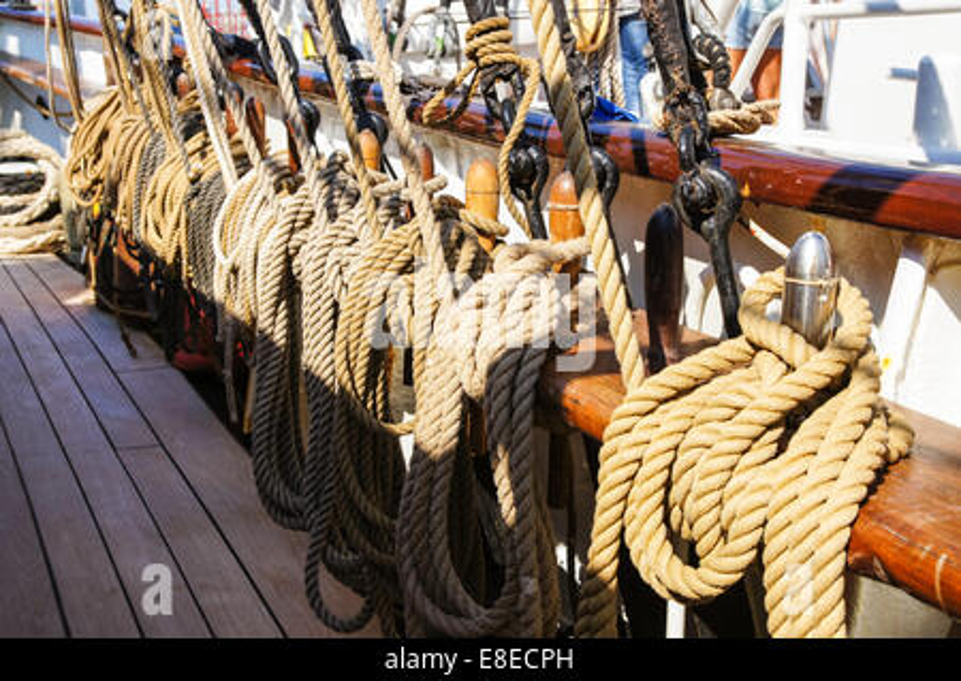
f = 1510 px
estimated width of the belaying pin located at (810,289) (meters) = 0.06
the belaying pin located at (810,289) depth from viewpoint (meters) = 1.87
